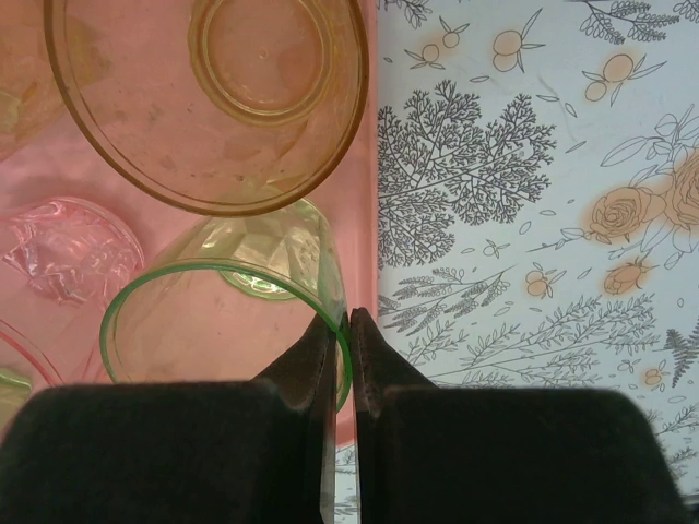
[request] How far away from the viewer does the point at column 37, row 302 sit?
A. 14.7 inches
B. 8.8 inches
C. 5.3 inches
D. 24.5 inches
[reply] B. 8.8 inches
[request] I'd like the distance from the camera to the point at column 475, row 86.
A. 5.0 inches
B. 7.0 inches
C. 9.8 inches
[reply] B. 7.0 inches
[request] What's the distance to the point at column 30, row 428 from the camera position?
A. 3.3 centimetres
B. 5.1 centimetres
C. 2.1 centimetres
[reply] A. 3.3 centimetres
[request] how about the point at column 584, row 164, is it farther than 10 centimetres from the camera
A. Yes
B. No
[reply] A. Yes
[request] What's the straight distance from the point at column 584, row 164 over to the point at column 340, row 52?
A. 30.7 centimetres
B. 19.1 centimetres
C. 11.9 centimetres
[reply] C. 11.9 centimetres
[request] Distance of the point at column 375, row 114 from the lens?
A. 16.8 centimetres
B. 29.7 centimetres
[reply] A. 16.8 centimetres
